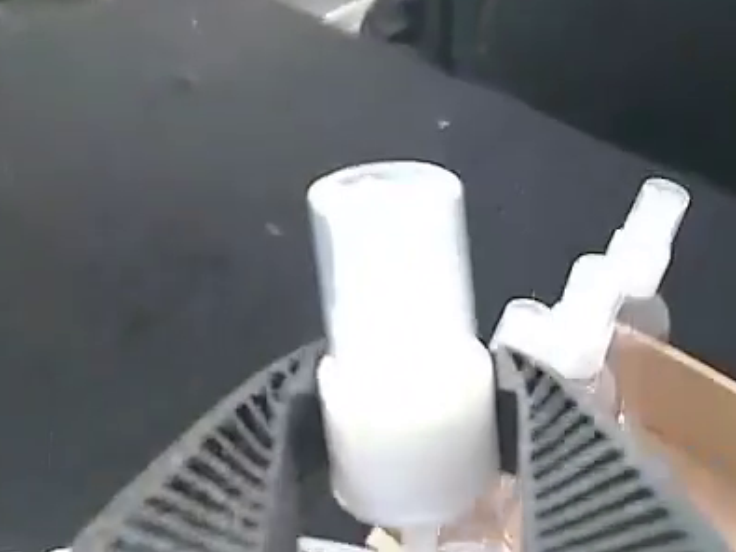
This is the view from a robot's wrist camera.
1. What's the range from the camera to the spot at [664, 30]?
27.4in.
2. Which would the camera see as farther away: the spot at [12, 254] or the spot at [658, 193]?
The spot at [12, 254].
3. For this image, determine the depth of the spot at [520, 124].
21.1in.
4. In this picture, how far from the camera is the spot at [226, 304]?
17.4in.
